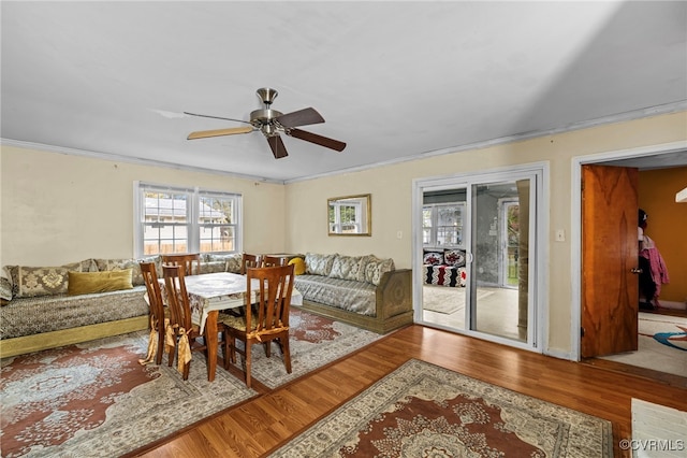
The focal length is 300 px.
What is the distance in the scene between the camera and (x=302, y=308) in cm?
500

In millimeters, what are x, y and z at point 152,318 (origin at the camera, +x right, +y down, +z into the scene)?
(-1931, 909, 3002)

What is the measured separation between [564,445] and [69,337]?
4.79 meters

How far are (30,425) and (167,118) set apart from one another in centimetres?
262

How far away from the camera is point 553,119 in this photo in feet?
9.63

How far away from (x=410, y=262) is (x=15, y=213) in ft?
16.9

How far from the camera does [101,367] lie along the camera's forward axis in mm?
2879

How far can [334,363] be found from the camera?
9.91 feet

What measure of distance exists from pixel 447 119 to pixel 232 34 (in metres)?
2.13

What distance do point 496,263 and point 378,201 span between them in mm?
1949

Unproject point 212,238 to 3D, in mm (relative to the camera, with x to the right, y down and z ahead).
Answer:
(-2445, 170, 5508)

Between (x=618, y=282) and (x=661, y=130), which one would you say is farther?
(x=618, y=282)

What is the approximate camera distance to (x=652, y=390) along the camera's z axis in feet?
8.15

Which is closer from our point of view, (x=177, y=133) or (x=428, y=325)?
(x=177, y=133)

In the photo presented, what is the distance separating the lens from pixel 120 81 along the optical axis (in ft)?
7.18

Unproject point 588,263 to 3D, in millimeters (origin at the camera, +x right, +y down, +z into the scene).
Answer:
(2569, 365, 3102)

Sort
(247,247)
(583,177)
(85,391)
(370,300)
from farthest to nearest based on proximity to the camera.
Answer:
(247,247) > (370,300) > (583,177) > (85,391)

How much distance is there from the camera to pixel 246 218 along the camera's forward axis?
591cm

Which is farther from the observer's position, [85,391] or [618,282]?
[618,282]

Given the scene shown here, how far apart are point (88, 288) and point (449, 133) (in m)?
4.82

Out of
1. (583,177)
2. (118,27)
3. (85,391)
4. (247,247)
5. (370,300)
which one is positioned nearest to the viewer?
(118,27)

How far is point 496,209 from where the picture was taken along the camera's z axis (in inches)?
147

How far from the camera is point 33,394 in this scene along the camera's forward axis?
2.40 meters
